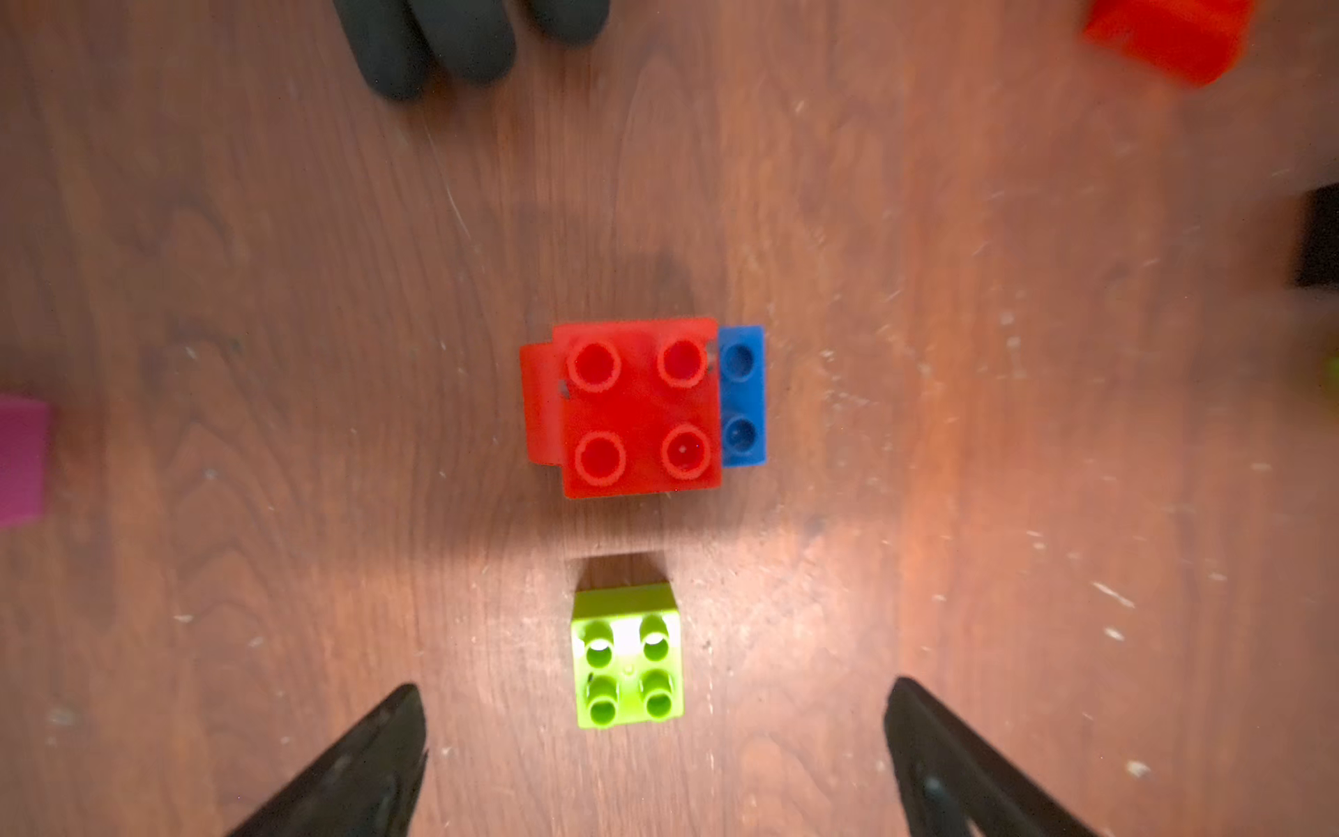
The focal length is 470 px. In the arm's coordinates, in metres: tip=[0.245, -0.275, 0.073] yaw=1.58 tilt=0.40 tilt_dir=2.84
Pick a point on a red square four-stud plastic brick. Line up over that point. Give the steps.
Red square four-stud plastic brick: at (638, 406)
Where the gripper would land: (636, 570)
Gap right in the image ≈ -0.004 m
Gap up in the image ≈ 0.055 m
Image right, in the arm's axes = (cos(yaw), sin(yaw)) = (cos(1.58), sin(1.58)) = (-0.009, 1.000)
Image up, in the arm's axes = (-sin(yaw), cos(yaw)) = (-1.000, -0.009)
Move = gap right × image right + gap up × image up = -0.004 × (-0.009, 1.000) + 0.055 × (-1.000, -0.009) = (-0.055, -0.004) m
Goal = tip + move = (0.245, -0.275) + (-0.055, -0.004) = (0.190, -0.279) m
Distance to move = √((-0.055)² + (-0.004)²) = 0.055 m
Lined up already (within 0.02 m)? 0.055 ≥ 0.02, so no
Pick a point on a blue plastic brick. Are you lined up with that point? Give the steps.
Blue plastic brick: at (742, 395)
Where the gripper would land: (636, 570)
Gap right in the image ≈ 0.022 m
Gap up in the image ≈ 0.056 m
Image right, in the arm's axes = (cos(yaw), sin(yaw)) = (cos(1.58), sin(1.58)) = (-0.009, 1.000)
Image up, in the arm's axes = (-sin(yaw), cos(yaw)) = (-1.000, -0.009)
Move = gap right × image right + gap up × image up = 0.022 × (-0.009, 1.000) + 0.056 × (-1.000, -0.009) = (-0.056, 0.021) m
Goal = tip + move = (0.245, -0.275) + (-0.056, 0.021) = (0.189, -0.254) m
Distance to move = √((-0.056)² + 0.021²) = 0.060 m
Lined up (within 0.02 m)? 0.060 ≥ 0.02, so no
